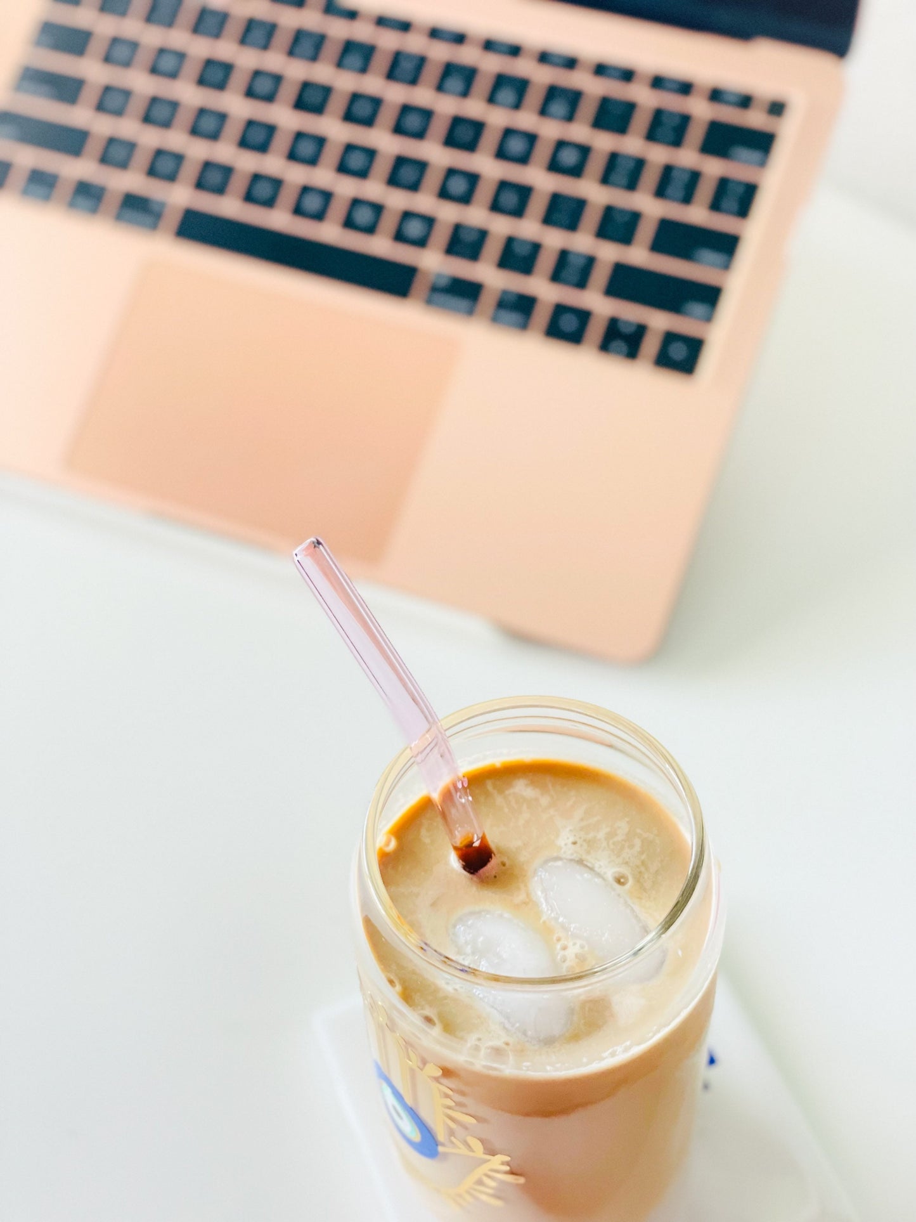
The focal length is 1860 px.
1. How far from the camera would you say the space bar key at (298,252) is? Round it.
63 centimeters.
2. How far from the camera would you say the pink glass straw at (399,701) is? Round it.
42 centimeters.
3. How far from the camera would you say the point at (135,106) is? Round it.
65 centimeters.
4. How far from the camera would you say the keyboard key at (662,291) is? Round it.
61 centimeters.
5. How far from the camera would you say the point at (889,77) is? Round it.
66 centimeters.
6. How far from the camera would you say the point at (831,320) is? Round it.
65 centimeters.
